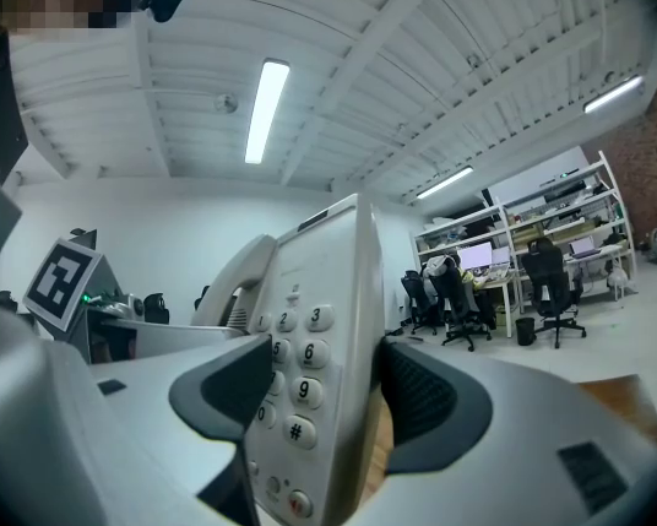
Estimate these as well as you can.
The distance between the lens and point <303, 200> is 287.0 centimeters.
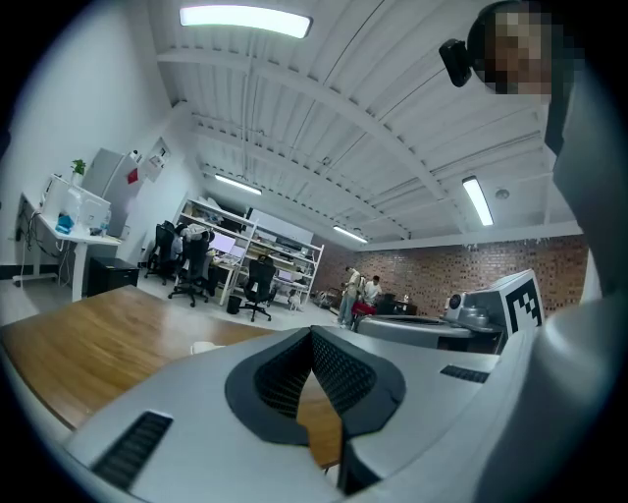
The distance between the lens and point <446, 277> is 239.4 centimeters.
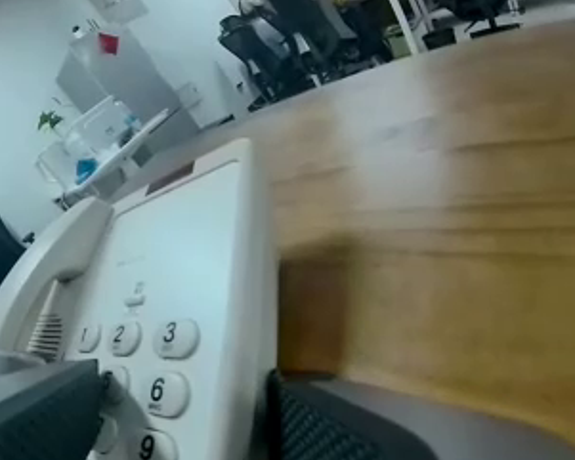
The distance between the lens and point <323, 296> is 14.9 centimeters.
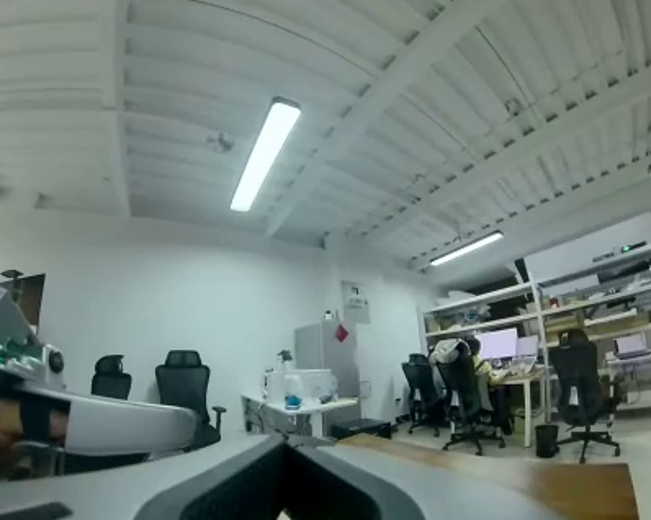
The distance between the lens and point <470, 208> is 328.2 centimeters.
